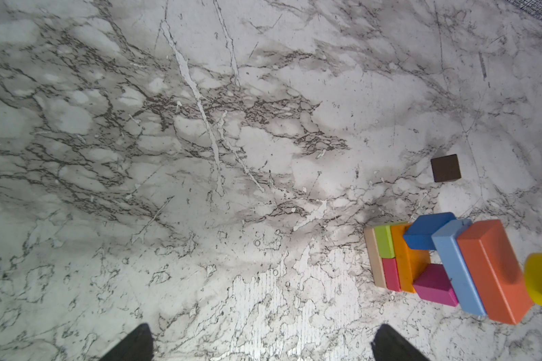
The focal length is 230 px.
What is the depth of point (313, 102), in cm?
25.0
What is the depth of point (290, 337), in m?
0.208
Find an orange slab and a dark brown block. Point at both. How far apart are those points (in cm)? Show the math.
Orange slab: pixel (492, 270), depth: about 15.1 cm
Dark brown block: pixel (444, 168), depth: about 29.1 cm
Gap in the image plane: about 11.7 cm
Depth gap = 29.1 - 15.1 = 14.0 cm
Straight-line distance = sqrt(gap in the image plane^2 + depth gap^2) = sqrt(11.7^2 + 14.0^2) = 18.2 cm
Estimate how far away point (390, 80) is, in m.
0.292
